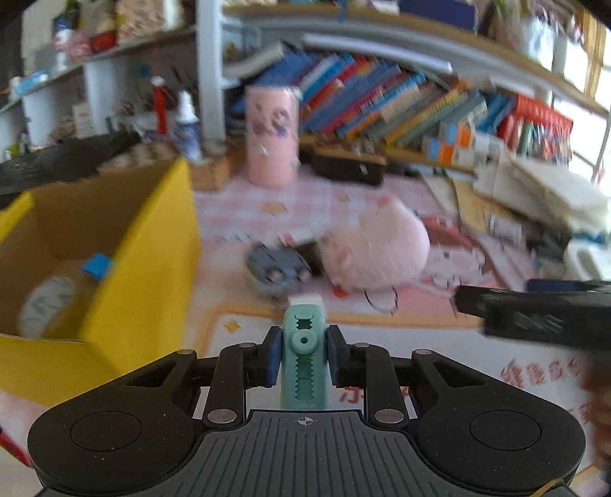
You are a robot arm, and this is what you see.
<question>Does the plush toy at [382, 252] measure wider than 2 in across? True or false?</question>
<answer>true</answer>
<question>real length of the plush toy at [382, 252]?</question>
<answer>Around 4.2 in, longest side.</answer>
